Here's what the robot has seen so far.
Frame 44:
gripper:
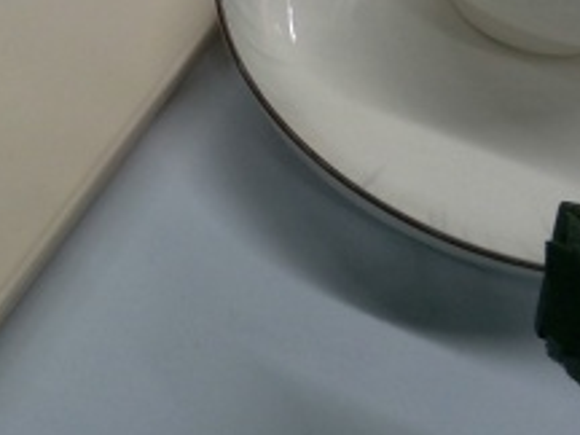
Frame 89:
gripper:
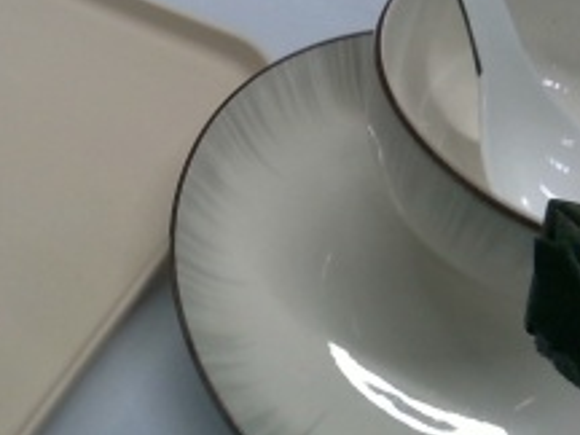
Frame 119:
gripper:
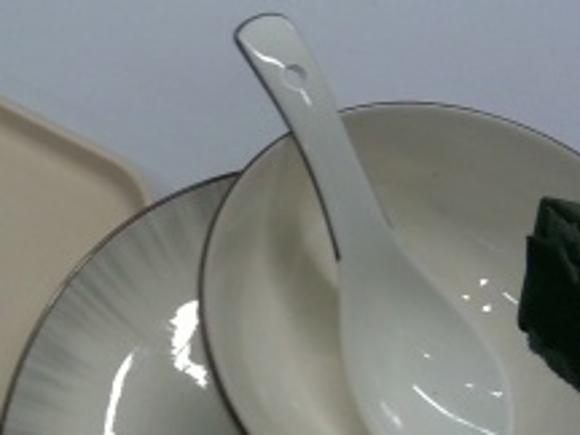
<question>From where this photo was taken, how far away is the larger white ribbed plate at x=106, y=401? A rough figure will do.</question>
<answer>18 centimetres</answer>
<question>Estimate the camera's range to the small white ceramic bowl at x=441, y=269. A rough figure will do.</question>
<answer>18 centimetres</answer>
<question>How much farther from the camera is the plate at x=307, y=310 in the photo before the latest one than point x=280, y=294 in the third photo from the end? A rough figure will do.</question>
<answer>3 centimetres</answer>
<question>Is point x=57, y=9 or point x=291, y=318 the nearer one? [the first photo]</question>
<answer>point x=291, y=318</answer>
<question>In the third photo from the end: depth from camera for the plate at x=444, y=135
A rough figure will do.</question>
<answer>18 centimetres</answer>
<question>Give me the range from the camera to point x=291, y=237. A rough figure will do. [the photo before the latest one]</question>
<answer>20 centimetres</answer>
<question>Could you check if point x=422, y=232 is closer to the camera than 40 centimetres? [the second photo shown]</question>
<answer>yes</answer>
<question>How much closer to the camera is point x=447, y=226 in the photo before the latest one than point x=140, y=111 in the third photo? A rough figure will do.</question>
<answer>10 centimetres</answer>
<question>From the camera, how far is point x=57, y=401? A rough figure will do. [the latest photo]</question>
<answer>17 centimetres</answer>
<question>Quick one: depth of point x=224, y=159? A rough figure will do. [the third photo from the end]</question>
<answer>17 centimetres</answer>
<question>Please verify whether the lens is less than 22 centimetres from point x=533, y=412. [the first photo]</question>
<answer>yes</answer>
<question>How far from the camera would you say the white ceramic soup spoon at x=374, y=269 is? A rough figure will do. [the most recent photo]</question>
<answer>17 centimetres</answer>
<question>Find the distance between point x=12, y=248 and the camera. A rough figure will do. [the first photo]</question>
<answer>15 centimetres</answer>
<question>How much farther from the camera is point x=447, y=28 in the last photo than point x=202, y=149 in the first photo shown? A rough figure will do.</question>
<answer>12 centimetres</answer>
